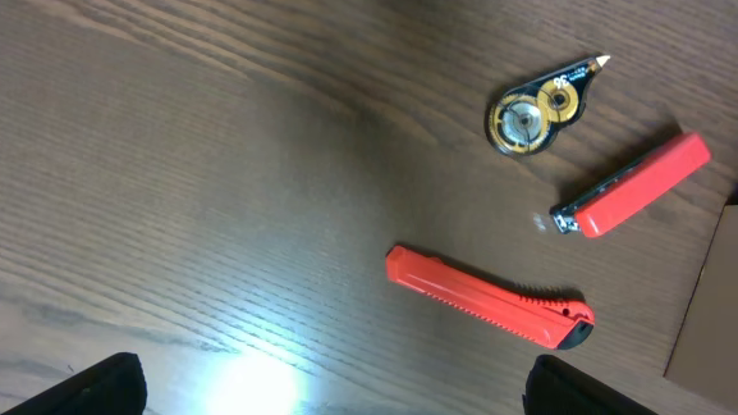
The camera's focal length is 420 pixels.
Query: If the red box cutter at (554, 323) shifted slightly left in the frame, would the horizontal distance between the red box cutter at (554, 323) and the glossy red bar at (679, 158) shrink?
(A) yes (B) no
Result: (B) no
Query: If the camera turned away from the red box cutter at (554, 323) by mistake, from which edge of the view would the red box cutter at (554, 323) leave, left or right?
(A) left (B) right
Result: (B) right
